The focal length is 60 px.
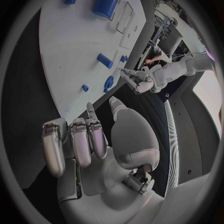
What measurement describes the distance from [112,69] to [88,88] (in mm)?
161

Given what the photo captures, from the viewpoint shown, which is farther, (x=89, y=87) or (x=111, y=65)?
(x=89, y=87)

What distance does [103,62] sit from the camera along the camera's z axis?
127mm

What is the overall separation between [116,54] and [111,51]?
44 mm

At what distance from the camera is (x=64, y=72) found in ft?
0.27

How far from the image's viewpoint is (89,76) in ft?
0.48

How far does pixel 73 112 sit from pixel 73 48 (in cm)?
15.9

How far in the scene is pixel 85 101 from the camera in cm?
22.3

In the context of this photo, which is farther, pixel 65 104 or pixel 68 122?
pixel 68 122

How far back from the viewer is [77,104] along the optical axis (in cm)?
18.6

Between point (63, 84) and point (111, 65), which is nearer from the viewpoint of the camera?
point (63, 84)

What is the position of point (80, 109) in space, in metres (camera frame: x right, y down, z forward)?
(-0.109, -0.008, 0.215)

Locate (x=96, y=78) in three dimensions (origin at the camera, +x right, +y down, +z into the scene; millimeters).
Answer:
(-42, -85, 186)

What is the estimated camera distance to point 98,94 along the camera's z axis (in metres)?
0.29

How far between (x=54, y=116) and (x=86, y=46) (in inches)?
6.03

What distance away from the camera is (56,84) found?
8.0 cm

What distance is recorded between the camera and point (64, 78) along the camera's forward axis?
0.291 feet
